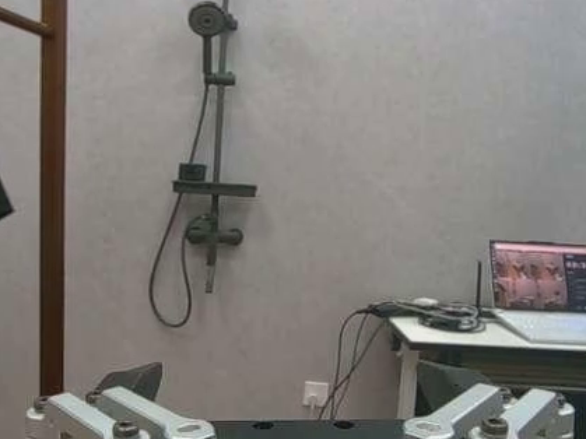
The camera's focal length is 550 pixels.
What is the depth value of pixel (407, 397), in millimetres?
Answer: About 1750 mm from the camera.
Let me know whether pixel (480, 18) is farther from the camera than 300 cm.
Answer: nope
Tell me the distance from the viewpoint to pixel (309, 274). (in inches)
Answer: About 77.7 in from the camera.
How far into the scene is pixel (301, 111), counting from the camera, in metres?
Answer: Around 1.945 m.
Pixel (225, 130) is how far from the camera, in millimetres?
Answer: 1934 mm, roughly.
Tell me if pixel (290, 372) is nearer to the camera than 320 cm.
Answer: yep
